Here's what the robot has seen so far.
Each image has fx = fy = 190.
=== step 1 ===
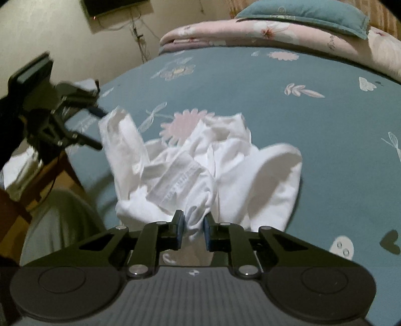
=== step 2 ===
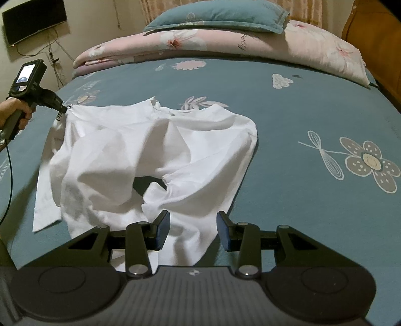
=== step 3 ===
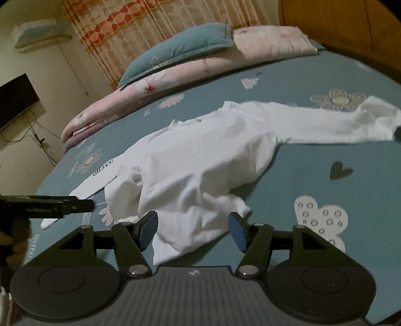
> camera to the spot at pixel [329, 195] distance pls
Roughly 20.2 cm from the viewpoint.
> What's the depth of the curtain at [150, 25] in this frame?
Depth: 179.5 cm.
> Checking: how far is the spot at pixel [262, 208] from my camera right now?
24.4 cm or so.
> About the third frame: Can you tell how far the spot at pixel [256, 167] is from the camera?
About 27.6 cm from the camera.
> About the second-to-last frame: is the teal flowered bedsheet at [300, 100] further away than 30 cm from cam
yes
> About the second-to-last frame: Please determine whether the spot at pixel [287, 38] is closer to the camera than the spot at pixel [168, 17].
yes
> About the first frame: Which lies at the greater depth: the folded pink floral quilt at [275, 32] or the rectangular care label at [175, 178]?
The more distant is the folded pink floral quilt.
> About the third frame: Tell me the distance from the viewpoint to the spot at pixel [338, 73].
It's about 42.2 cm away.
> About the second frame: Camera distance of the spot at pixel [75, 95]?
70.7 cm, roughly.
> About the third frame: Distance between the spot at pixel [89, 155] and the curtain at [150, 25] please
Looks like 207.4 cm.
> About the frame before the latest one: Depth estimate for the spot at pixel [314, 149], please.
It's about 27.7 cm away.
